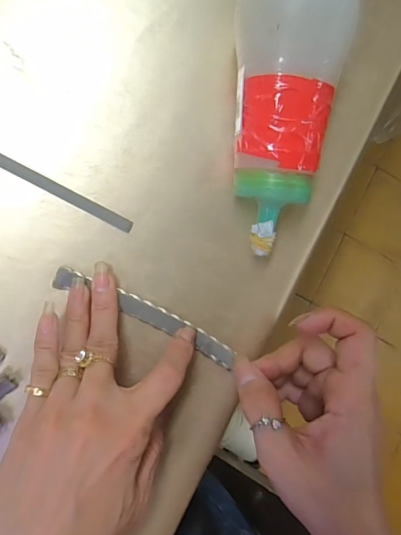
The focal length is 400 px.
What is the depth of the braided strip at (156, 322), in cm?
25.3
